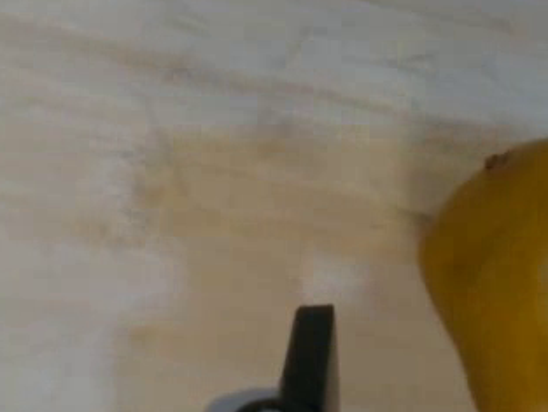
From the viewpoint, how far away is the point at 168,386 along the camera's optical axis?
27.0cm

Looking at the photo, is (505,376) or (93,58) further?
(93,58)

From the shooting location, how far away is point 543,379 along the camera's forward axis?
0.21 metres

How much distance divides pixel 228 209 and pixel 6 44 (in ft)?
0.23

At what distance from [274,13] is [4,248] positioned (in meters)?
0.09

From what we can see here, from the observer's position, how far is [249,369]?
0.27 meters

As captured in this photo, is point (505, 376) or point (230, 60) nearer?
point (505, 376)

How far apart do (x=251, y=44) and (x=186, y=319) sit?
0.07m

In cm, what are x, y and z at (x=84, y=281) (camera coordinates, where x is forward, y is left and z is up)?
(27.3, 4.7, -1.9)

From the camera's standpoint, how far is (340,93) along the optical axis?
267 millimetres

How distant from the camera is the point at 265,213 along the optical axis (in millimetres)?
269

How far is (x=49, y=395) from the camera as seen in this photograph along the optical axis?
10.77 inches

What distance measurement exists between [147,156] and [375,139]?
58 millimetres

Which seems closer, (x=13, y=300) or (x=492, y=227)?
(x=492, y=227)

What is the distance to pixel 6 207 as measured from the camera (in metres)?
0.28

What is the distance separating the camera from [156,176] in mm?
272

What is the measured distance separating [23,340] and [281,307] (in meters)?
0.07

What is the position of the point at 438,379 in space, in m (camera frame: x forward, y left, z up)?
(0.264, -0.041, -0.043)

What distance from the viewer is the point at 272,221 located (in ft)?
0.88

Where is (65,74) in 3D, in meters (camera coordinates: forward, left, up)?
(0.275, 0.053, 0.034)

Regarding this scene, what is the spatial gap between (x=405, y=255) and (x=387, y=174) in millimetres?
21
